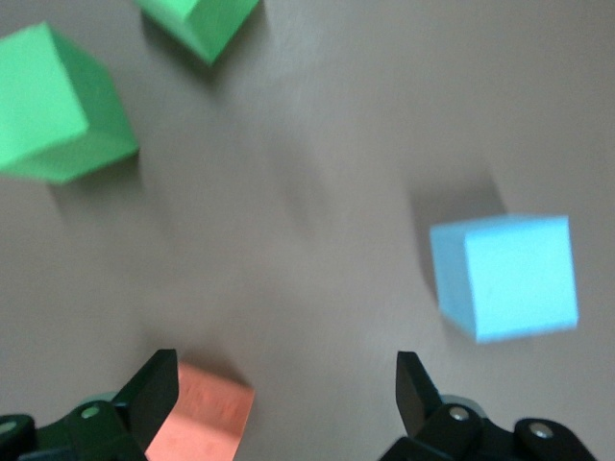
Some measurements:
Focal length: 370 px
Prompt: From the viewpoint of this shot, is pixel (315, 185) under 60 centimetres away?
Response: Yes

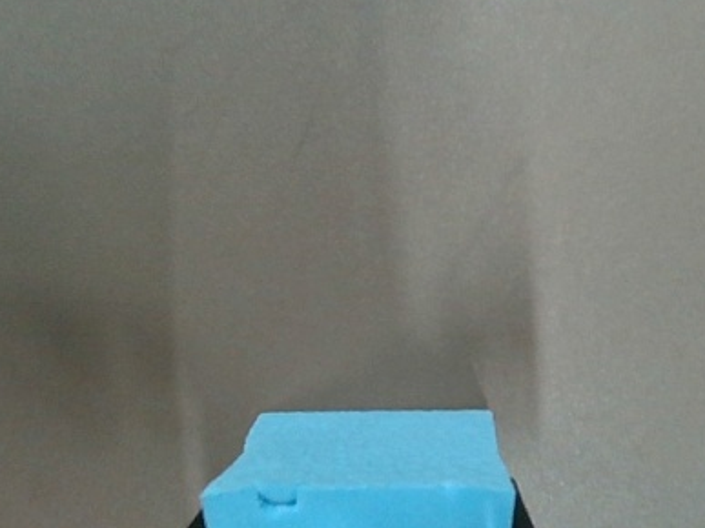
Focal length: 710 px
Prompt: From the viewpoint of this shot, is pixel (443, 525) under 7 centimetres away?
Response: No

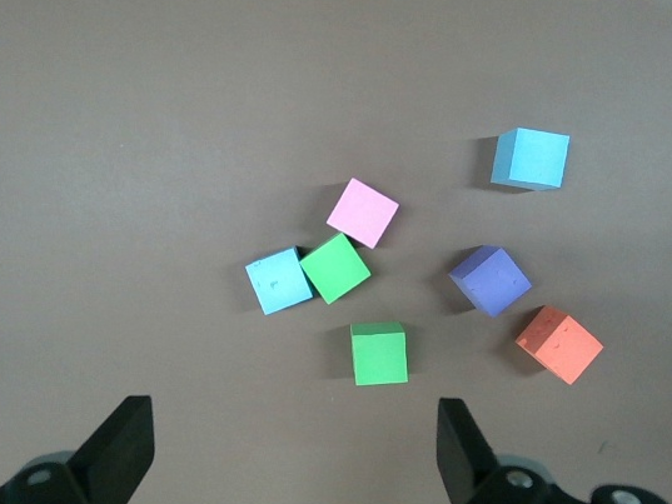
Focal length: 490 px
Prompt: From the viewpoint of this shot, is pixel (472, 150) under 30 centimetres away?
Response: No

